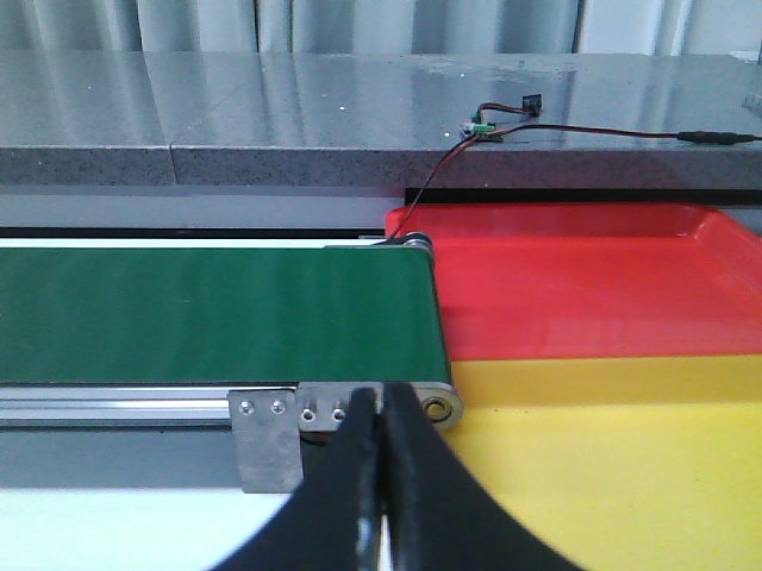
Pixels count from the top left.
* **the yellow tray @ (625, 460) gripper-relative location:** 134 millimeters right, 144 millimeters down and 175 millimeters forward
* **measured fingertip distance to the red tray @ (541, 280):** 420 millimeters
* **the green conveyor belt @ (112, 315) distance to camera:** 340 millimeters
* **lateral correction for the green conveyor belt @ (112, 315):** left
